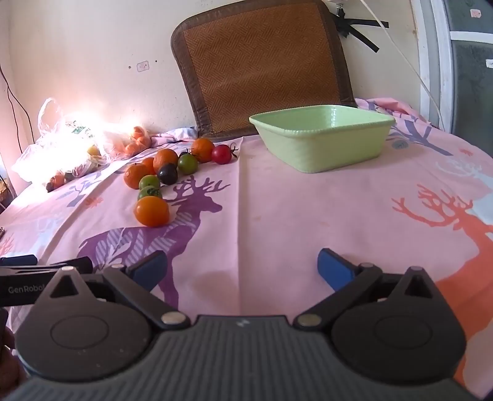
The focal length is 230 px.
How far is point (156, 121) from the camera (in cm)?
55.1
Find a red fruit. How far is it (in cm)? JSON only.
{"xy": [221, 153], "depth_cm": 31.5}
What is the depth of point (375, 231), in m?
0.157
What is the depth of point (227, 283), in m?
0.143
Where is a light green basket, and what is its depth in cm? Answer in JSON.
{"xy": [327, 137], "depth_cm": 21.7}
